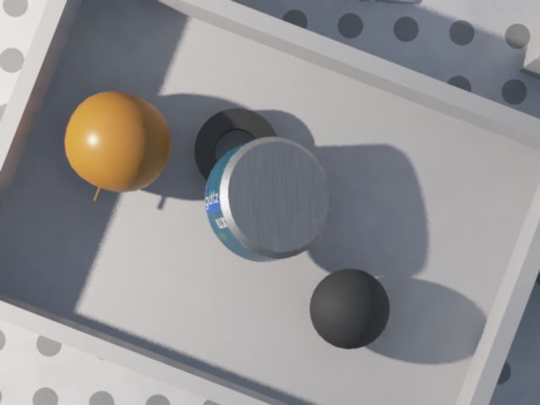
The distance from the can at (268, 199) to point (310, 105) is 0.10m.
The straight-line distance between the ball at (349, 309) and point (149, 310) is 0.15m.
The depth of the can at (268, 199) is 1.28m.
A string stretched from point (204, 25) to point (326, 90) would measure 0.10m.
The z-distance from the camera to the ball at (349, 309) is 1.29m.
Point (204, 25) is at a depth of 1.35m.
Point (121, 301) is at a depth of 1.34m.
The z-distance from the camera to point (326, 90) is 1.35m.
